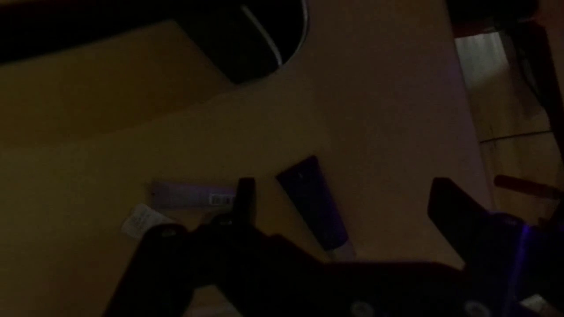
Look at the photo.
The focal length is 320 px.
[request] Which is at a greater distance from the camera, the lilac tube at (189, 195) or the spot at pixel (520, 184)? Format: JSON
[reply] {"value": "spot at pixel (520, 184)"}
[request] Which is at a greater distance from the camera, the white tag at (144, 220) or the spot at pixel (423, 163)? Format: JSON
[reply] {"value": "spot at pixel (423, 163)"}
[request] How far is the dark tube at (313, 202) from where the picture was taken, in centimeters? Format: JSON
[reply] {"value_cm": 34.5}
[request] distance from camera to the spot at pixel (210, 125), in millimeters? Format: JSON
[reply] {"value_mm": 320}
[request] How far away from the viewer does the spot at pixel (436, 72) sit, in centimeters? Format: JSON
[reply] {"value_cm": 35.6}
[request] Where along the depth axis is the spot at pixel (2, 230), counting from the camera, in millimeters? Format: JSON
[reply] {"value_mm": 304}
